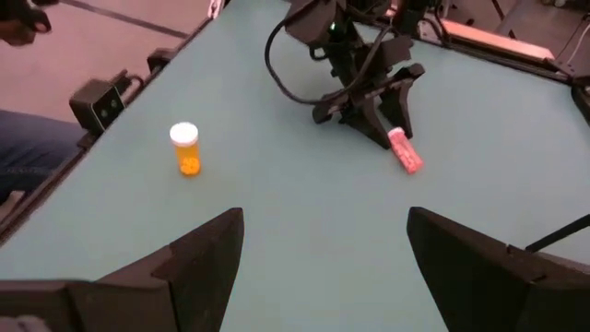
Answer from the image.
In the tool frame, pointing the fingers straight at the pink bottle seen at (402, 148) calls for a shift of 13.3 cm right and 6.2 cm down.
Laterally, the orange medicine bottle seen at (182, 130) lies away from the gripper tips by 12.4 cm left.
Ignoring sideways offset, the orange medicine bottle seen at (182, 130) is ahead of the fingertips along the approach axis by 19.4 cm.
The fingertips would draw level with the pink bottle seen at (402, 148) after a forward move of 29.2 cm.
